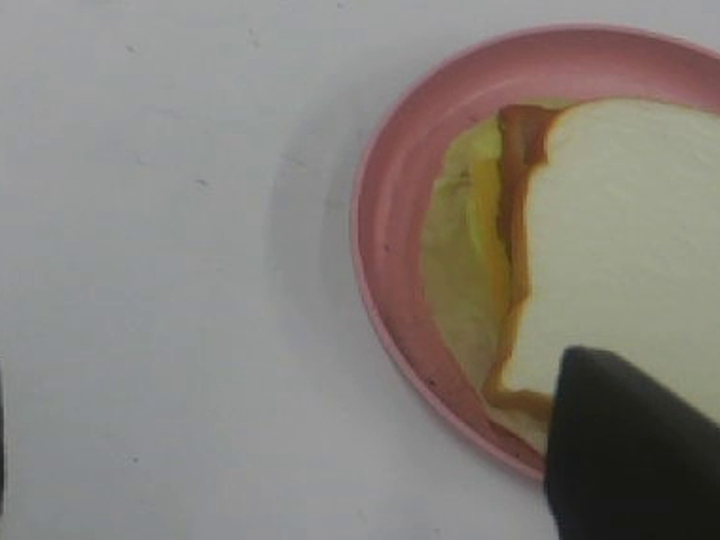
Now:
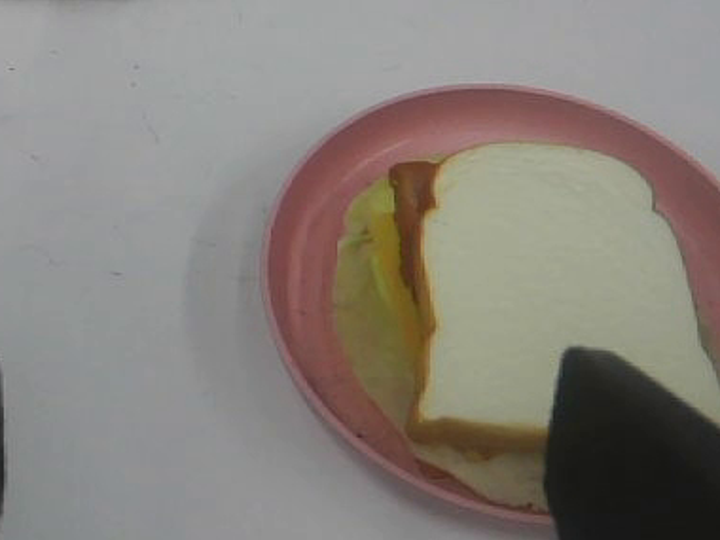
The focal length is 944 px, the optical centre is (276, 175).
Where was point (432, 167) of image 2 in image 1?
[547, 116]
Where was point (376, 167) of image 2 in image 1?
[485, 103]
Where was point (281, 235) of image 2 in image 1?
[375, 166]
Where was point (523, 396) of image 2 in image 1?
hidden
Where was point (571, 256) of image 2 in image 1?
[685, 235]
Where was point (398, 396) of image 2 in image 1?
[478, 354]
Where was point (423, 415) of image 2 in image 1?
[504, 384]
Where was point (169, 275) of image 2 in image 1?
[255, 191]
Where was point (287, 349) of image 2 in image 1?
[369, 290]
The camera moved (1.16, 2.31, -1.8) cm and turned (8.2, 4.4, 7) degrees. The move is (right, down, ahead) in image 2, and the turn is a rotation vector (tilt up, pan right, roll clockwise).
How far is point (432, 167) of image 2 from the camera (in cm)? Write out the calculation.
In image 1: (547, 116)
Lens distortion: small
Without the rotation = (547, 116) rotated by (-8.2, -4.4, -7) degrees = (469, 223)
Parallax in y = 223 - 167 = 56 px
Pixels from centre = 223 - 175 = 48 px
Depth = (focal length × move down - pixels from centre × move ahead) / parallax = (944 × 2.31 - 48 × (-1.8)) / 56 = (2180.64 - (-86.4)) / 56 = 2267.04 / 56 = 40.5 cm
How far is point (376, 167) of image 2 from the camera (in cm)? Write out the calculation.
In image 1: (485, 103)
Lens distortion: small
Without the rotation = (485, 103) rotated by (-8.2, -4.4, -7) degrees = (408, 218)
Parallax in y = 218 - 167 = 51 px
Pixels from centre = 218 - 175 = 43 px
Depth = (focal length × move down - pixels from centre × move ahead) / parallax = (944 × 2.31 - 43 × (-1.8)) / 51 = (2180.64 - (-77.4)) / 51 = 2258.04 / 51 = 44.3 cm
